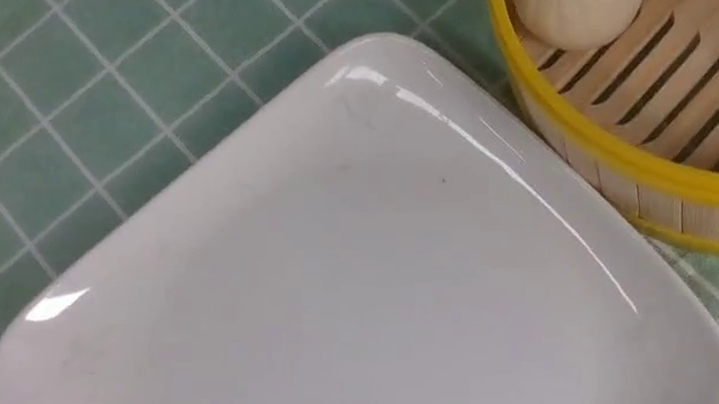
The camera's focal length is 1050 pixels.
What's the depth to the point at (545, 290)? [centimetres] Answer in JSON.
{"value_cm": 42.3}
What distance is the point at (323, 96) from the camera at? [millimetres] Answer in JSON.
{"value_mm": 477}
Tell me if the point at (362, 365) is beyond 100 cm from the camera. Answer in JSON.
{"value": false}
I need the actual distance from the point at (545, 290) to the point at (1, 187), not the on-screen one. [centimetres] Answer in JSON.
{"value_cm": 27.5}
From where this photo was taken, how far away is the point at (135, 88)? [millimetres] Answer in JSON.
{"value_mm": 540}
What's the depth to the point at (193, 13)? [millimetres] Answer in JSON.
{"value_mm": 550}
